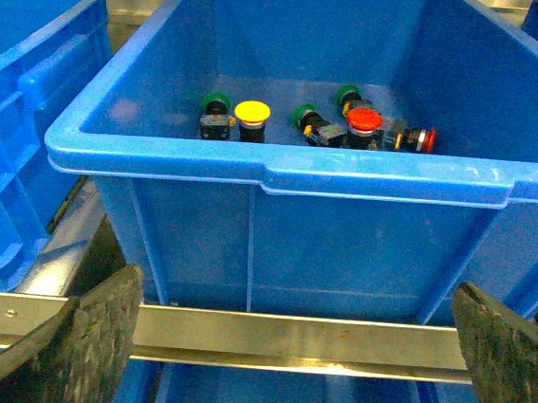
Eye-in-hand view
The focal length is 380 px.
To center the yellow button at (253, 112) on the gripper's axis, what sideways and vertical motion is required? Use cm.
Go 1.7 centimetres left and 6.3 centimetres down.
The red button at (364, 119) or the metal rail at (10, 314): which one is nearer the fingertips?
Closer one's the metal rail.
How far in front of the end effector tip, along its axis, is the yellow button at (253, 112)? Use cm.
Looks like 35.4 centimetres.
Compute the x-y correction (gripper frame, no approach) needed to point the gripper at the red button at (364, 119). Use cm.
Move 11.1 centimetres right and 7.0 centimetres down.
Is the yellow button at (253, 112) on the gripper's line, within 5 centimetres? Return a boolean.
false
